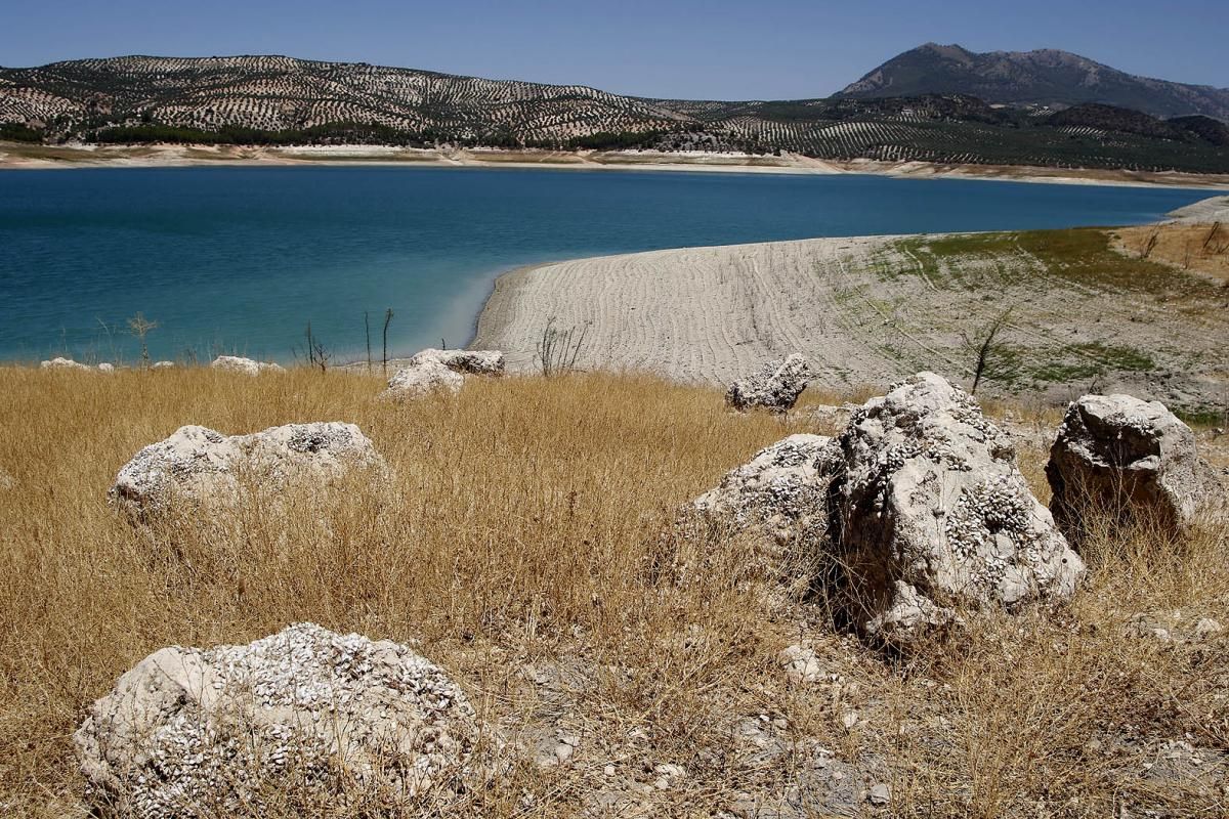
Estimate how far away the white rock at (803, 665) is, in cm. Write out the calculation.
Opposite edges: (791, 645), (812, 682)
Physical span ~ 18.5 cm
Span in the image = sqrt((812 - 791)**2 + (682 - 645)**2) = 43 px
Focal length ~ 740 px
Distance = focal length * physical span / span in the image = 740 * 18.5 / 43 = 318.4 cm
